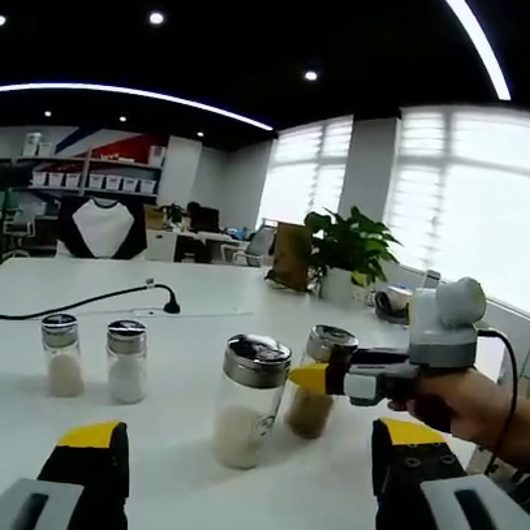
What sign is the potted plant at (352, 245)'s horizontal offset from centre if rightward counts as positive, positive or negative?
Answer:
Positive.
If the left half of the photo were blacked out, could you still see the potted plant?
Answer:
Yes.
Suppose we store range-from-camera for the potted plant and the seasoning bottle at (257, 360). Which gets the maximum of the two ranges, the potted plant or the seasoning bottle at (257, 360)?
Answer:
The potted plant.
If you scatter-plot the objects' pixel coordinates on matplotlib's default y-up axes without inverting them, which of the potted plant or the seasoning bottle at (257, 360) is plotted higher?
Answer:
The seasoning bottle.
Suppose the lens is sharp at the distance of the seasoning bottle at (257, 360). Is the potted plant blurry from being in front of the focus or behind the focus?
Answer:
Behind the focus.
